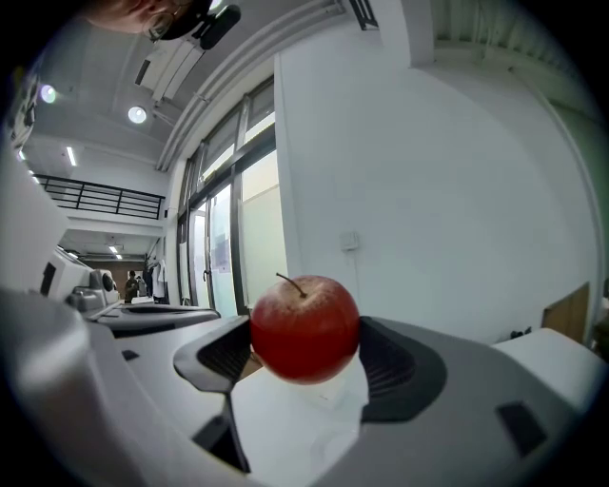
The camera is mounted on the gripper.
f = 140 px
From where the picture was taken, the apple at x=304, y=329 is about 6 centimetres away.
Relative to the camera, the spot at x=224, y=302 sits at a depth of 170 centimetres.
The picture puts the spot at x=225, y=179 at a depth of 182 centimetres.
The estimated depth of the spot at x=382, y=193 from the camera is 59 centimetres.
